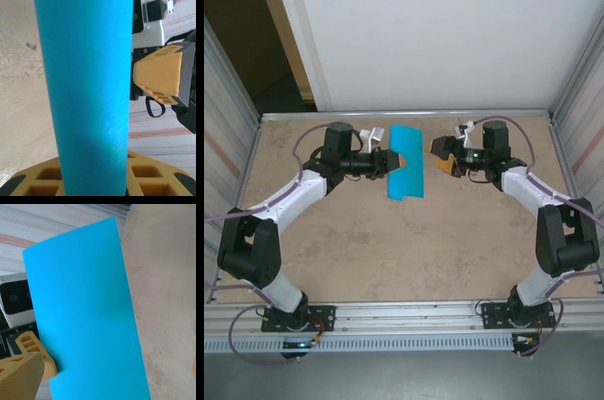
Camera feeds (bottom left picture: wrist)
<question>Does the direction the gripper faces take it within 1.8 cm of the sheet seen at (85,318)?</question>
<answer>Nope.</answer>
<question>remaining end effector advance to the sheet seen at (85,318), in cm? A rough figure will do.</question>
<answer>I'd say 5 cm.</answer>
